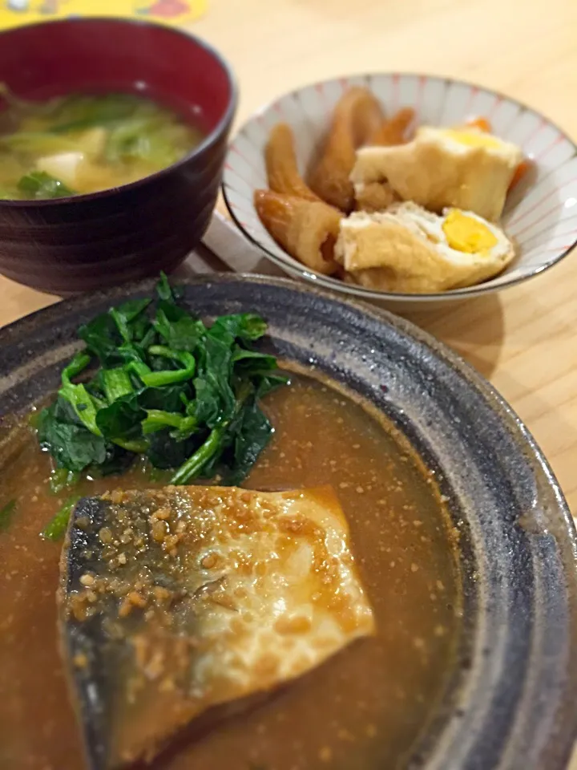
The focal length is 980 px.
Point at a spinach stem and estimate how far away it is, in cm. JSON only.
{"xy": [199, 458], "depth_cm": 31.1}
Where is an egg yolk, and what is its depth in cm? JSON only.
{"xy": [473, 138], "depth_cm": 38.0}
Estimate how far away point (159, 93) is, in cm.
37.6
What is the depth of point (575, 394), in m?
0.33
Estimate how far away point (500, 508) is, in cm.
28.3
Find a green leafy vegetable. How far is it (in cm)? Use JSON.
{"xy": [162, 392], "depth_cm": 31.8}
